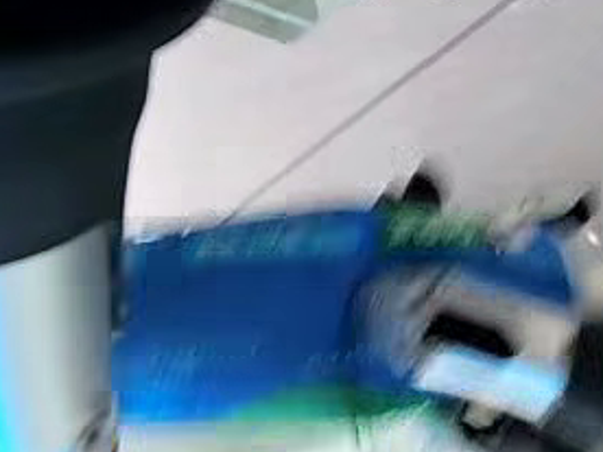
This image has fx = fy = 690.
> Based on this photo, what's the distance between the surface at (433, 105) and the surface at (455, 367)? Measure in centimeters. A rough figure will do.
That's roughly 79 centimeters.
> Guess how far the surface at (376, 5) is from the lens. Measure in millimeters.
749 millimeters or so.
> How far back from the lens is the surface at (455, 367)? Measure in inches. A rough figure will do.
9 inches, roughly.
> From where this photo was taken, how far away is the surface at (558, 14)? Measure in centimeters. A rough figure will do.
Approximately 82 centimeters.
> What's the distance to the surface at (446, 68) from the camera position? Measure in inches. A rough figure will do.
That's 35 inches.
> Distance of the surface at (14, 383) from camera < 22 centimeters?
Yes.
